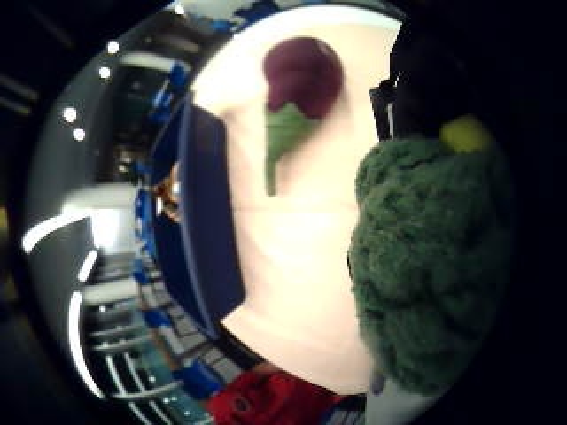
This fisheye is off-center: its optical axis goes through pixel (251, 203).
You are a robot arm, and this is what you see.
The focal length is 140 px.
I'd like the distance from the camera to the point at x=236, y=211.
The point at x=236, y=211 sits about 22.9 cm away.

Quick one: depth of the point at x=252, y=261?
Around 21.2 cm.

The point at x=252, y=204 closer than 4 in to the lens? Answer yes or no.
No

